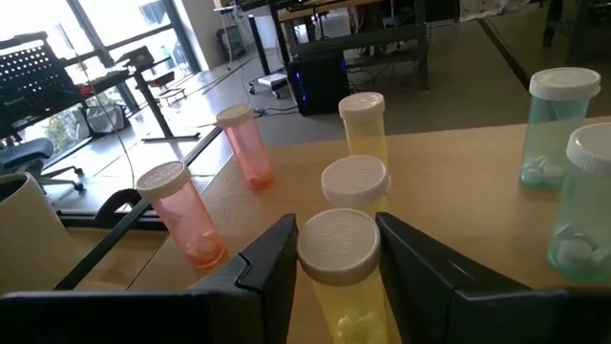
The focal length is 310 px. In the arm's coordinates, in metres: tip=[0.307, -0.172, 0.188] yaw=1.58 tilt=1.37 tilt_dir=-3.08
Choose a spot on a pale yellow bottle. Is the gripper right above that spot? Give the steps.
Pale yellow bottle: pixel (338, 242)
Where the gripper would land: (341, 225)
Error right in the image: about -0.001 m
Error up in the image: about -0.013 m
Image right, in the arm's axes = (cos(yaw), sin(yaw)) = (cos(1.58), sin(1.58)) = (-0.009, 1.000)
Image up, in the arm's axes = (-sin(yaw), cos(yaw)) = (-1.000, -0.009)
Move = error right * image right + error up * image up = -0.001 * (-0.009, 1.000) + (-0.013) * (-1.000, -0.009) = (0.013, -0.001) m
New position = tip + move = (0.307, -0.172) + (0.013, -0.001) = (0.320, -0.173) m
Length of the move = sqrt(0.013^2 + (-0.001)^2) = 0.013 m
Lined up (within 0.02 m)? 0.013 < 0.02, so yes
